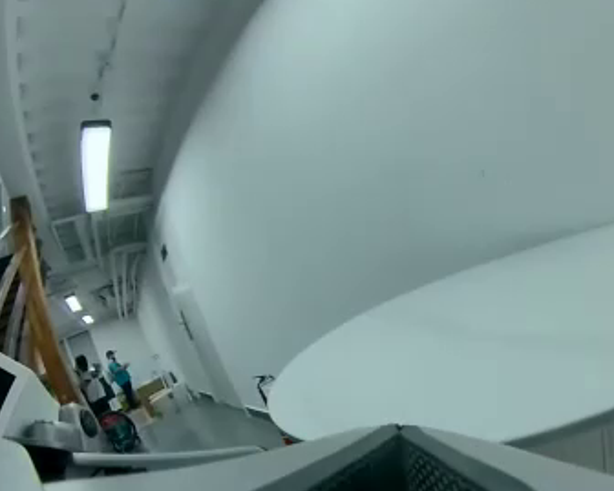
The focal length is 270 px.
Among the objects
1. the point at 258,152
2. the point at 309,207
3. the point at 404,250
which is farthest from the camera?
the point at 258,152

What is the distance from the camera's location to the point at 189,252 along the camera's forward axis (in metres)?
2.327

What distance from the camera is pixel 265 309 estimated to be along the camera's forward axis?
5.029 ft

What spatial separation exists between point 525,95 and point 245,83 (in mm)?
1238

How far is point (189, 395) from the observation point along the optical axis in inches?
160.81

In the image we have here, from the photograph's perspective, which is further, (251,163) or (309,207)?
(251,163)

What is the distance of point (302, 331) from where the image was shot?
4.275 ft

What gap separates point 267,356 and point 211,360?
4.171 feet

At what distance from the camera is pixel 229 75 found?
1460mm

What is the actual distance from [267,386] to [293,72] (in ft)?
5.182

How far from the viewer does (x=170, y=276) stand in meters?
2.961

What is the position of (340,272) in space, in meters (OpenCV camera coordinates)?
(0.121, 0.100, 1.026)

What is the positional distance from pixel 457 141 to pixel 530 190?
0.226m

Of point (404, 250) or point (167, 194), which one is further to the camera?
point (167, 194)

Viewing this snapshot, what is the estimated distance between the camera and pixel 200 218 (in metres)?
1.996

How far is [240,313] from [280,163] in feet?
3.370

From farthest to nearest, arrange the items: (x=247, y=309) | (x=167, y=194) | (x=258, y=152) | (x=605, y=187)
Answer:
(x=167, y=194) → (x=247, y=309) → (x=258, y=152) → (x=605, y=187)

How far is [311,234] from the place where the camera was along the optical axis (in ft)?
3.665

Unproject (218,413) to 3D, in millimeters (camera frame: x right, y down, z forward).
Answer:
(-1122, 1830, 2921)

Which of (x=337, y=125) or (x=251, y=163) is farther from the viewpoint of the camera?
(x=251, y=163)

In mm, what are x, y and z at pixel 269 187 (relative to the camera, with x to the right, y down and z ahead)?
(-169, -258, 1288)

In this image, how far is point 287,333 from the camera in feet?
4.625

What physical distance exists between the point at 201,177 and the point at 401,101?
146.4cm
